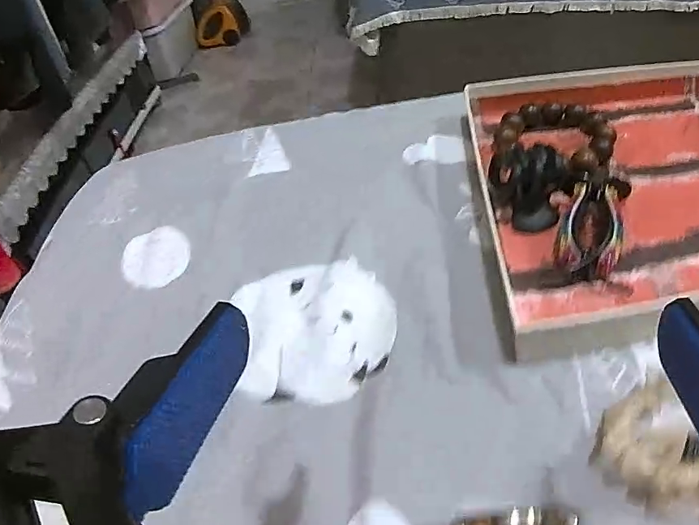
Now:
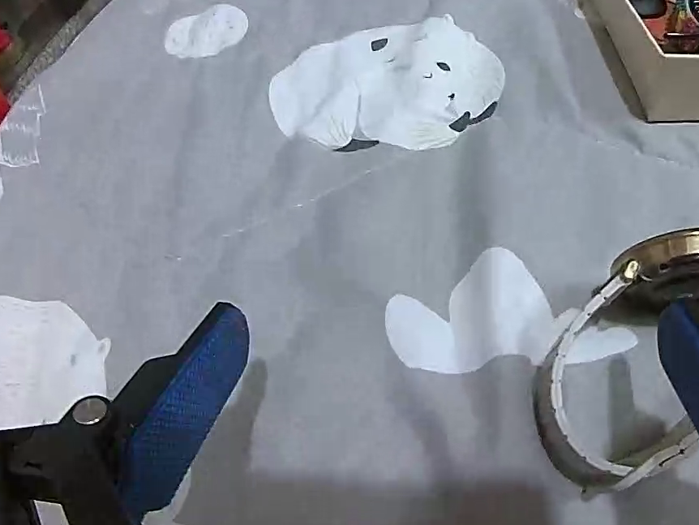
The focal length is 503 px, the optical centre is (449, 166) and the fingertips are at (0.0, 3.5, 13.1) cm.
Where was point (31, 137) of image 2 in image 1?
[25, 356]
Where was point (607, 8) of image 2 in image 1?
[493, 238]
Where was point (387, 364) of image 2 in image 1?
out of view
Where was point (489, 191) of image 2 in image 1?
[373, 452]
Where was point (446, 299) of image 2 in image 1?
out of view
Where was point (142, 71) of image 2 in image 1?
[104, 300]
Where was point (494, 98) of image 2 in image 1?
[386, 351]
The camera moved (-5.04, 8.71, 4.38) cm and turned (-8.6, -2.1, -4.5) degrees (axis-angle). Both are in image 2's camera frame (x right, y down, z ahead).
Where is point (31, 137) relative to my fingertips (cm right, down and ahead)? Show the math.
Same point in image 1: (25, 356)
Lens distortion: too large to triangulate
Estimated depth ~ 21.4 cm
Right of the camera ~ -24.1 cm
Down from the camera ~ -1.7 cm
From the fingertips = (right, down, depth) - fingertips = (-24.1, -1.7, 21.4) - (0.0, 3.5, 13.1) = (-24.1, -5.2, 8.3) cm
Between the fingers? no
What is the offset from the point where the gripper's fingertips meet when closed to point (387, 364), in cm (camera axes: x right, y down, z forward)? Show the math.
Same point in image 1: out of view, so can't triangulate
Estimated depth ~ 13.7 cm
Right of the camera ~ -1.8 cm
Down from the camera ~ 5.7 cm
From the fingertips = (right, down, depth) - fingertips = (-1.8, 5.7, 13.7) - (0.0, 3.5, 13.1) = (-1.8, 2.2, 0.6) cm
Between the fingers? no
